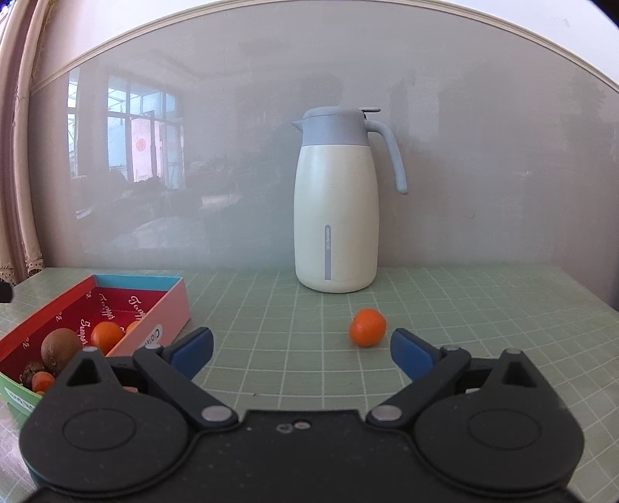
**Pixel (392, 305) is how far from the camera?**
37.4cm

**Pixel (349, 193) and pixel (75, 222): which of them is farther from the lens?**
Pixel (75, 222)

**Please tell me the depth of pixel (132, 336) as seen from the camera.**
21.9cm

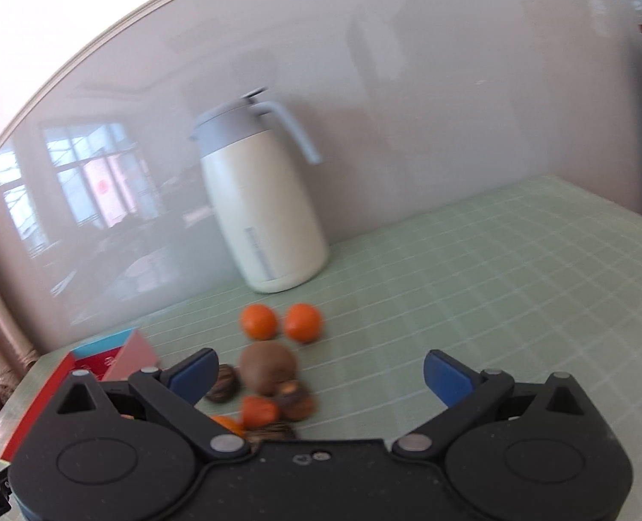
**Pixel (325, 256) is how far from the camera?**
45.8cm

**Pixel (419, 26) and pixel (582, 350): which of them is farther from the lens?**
Pixel (419, 26)

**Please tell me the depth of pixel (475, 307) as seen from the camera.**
27.0cm

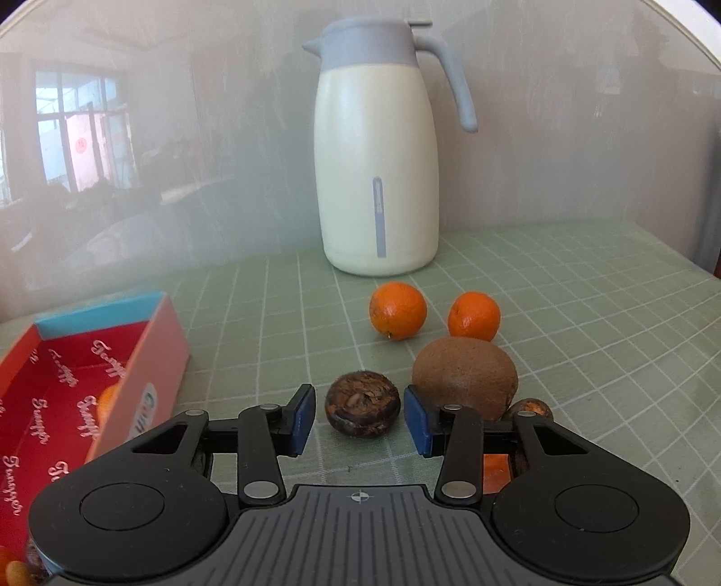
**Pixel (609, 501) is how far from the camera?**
4.6cm

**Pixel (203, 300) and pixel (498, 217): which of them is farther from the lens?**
Pixel (498, 217)

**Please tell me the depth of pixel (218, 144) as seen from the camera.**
35.1cm

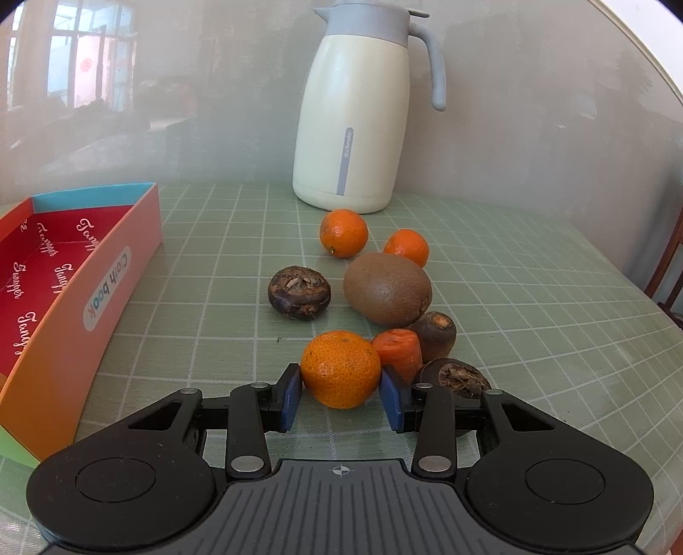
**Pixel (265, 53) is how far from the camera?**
33.4cm

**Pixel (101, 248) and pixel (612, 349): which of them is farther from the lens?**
Pixel (612, 349)

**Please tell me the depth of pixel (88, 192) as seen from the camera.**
22.2cm

